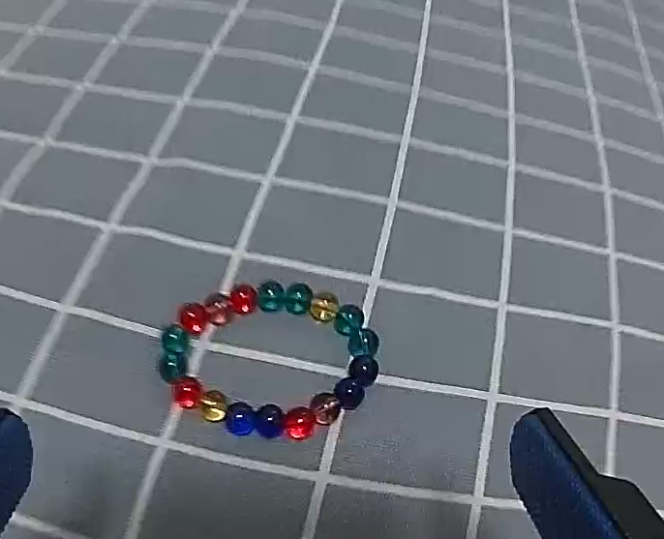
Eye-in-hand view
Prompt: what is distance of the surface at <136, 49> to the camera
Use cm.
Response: 26.9 cm

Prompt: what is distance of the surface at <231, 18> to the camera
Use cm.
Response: 29.0 cm

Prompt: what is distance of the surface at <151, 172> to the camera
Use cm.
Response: 22.8 cm

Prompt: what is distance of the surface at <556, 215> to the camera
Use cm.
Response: 24.7 cm

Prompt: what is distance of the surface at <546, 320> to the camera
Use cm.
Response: 21.6 cm

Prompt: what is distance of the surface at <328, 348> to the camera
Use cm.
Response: 19.9 cm

